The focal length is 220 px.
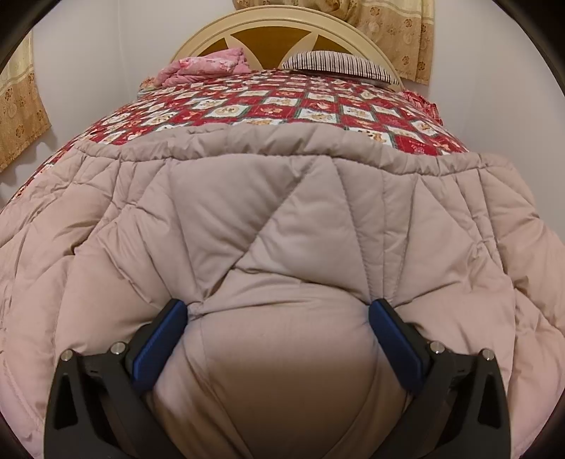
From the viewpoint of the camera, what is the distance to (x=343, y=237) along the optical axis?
0.112m

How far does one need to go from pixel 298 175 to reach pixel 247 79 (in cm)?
94.8

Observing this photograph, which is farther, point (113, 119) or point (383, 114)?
point (113, 119)

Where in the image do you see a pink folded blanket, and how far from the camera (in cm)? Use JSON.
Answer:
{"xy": [204, 69], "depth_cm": 85.9}

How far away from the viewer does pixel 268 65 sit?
115.1 cm

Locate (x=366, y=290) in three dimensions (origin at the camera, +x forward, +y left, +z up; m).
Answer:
(0.106, -0.048, -0.026)

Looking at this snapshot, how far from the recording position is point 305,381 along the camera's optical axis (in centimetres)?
7.6

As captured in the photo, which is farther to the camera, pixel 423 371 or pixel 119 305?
pixel 119 305

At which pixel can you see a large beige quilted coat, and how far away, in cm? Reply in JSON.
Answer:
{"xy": [282, 219], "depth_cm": 11.7}

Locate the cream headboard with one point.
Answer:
(268, 25)

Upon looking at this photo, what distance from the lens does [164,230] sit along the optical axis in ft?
0.383

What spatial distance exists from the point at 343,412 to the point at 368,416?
0.012 metres

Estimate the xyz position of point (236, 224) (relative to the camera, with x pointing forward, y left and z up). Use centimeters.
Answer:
(11.7, 2.2, 1.0)

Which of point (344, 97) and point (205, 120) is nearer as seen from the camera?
point (205, 120)

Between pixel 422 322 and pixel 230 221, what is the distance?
4.58 inches

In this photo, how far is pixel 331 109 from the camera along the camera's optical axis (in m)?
0.404

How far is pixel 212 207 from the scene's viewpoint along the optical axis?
118 millimetres

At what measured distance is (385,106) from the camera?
0.494m

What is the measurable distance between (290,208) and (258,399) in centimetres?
9.7

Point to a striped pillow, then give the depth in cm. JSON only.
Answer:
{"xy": [335, 63], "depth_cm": 82.6}

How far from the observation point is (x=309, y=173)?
0.123 m
